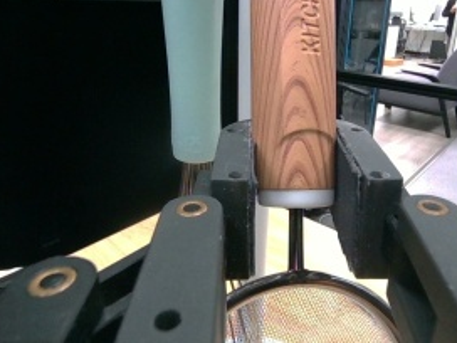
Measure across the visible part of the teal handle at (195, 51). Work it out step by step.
Physical span ≈ 2.2 cm
Edges: (167, 51), (220, 51)
Span in the image = 220 − 167 = 53 px
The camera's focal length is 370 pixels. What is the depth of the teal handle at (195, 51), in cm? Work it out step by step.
Distance from the camera = focal length × physical span ÷ span in the image = 370 × 2.2 ÷ 53 = 15.4 cm
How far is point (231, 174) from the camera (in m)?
0.079
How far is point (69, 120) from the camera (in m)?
1.156
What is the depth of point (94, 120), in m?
1.217
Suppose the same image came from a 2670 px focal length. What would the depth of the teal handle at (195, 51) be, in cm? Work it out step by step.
Distance from the camera = focal length × physical span ÷ span in the image = 2670 × 2.2 ÷ 53 = 110.8 cm
